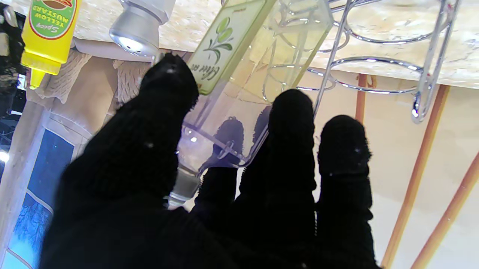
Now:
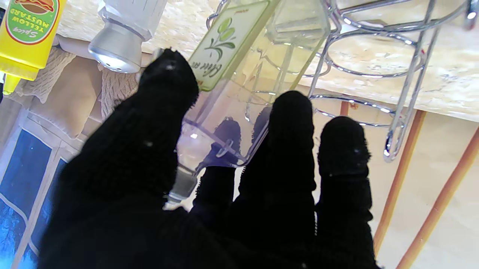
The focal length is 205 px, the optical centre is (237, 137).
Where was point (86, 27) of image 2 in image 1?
[100, 26]
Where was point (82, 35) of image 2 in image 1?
[96, 35]
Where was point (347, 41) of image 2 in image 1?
[365, 10]
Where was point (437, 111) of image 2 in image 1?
[462, 84]
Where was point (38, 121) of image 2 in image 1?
[60, 121]
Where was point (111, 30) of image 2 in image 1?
[130, 13]
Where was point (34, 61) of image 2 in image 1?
[56, 55]
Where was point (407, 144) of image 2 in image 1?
[430, 121]
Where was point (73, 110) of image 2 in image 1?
[92, 108]
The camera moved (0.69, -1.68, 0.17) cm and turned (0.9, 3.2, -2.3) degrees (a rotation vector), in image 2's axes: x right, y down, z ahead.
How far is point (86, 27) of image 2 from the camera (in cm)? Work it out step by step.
Same point in image 1: (100, 26)
Lens distortion: small
With the camera's turn undone = (100, 26) rotated by (-0.9, -3.2, 2.3) degrees = (89, 20)
Shift in y = 20 - 27 = -7 px, too small to triangulate
Estimated depth ≈ 43.5 cm
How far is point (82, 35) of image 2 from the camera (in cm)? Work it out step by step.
Same point in image 1: (96, 35)
Lens distortion: small
With the camera's turn undone = (96, 35) rotated by (-0.9, -3.2, 2.3) degrees = (84, 29)
Shift in y = 29 - 35 = -6 px, too small to triangulate
Estimated depth ≈ 51.9 cm
